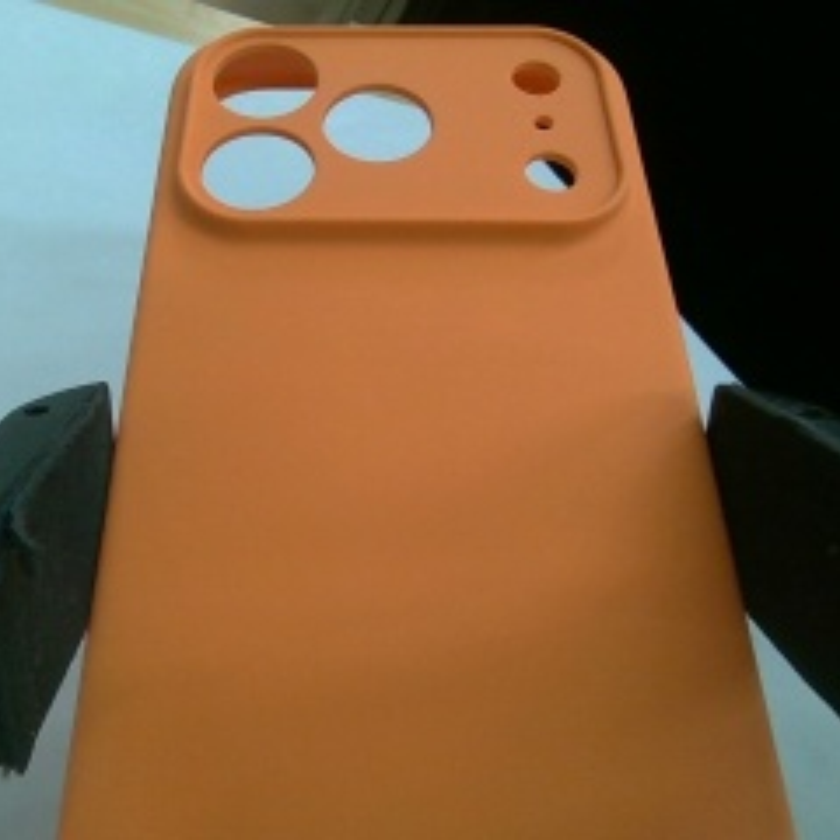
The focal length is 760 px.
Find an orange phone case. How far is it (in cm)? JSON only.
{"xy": [418, 645], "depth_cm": 7.5}
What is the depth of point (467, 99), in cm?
10.6
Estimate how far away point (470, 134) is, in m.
0.10
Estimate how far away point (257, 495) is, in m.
0.08
